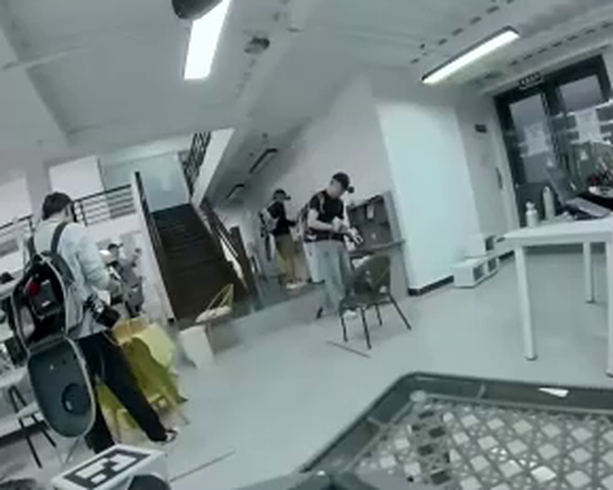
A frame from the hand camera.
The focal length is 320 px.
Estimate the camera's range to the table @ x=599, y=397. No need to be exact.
0.3 meters or so.
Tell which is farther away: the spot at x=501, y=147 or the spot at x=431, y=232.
The spot at x=501, y=147, it's more distant.
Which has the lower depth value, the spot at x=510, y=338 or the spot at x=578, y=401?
It's the spot at x=578, y=401.
